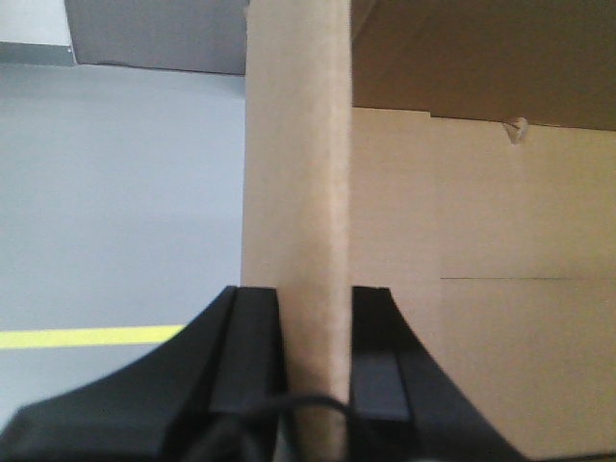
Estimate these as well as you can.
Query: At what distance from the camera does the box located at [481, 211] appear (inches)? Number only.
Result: 13.9
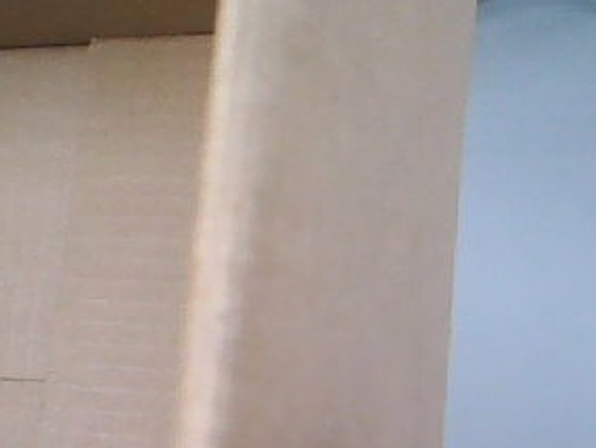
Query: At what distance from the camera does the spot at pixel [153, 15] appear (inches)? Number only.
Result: 13.5
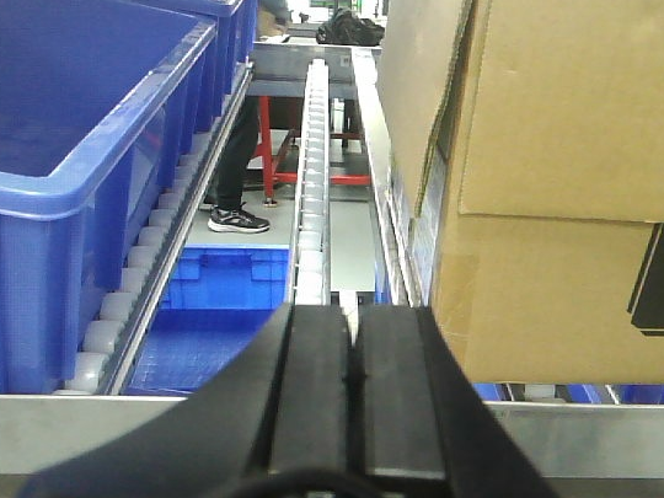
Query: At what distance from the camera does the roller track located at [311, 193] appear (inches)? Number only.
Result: 27.6
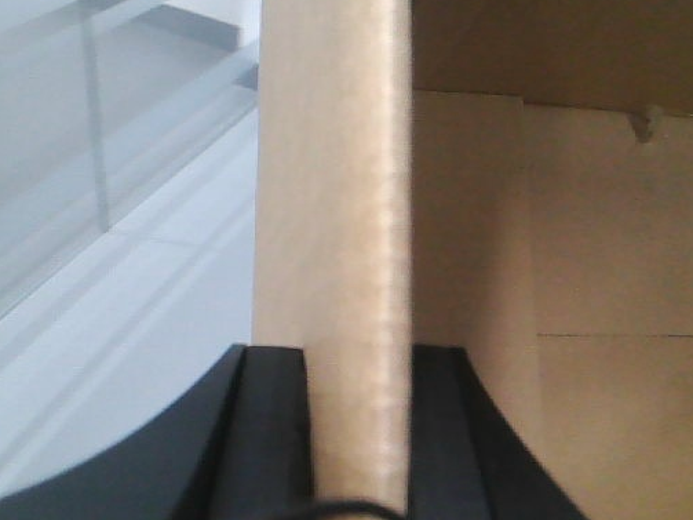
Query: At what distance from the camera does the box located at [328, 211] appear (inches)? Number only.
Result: 4.3
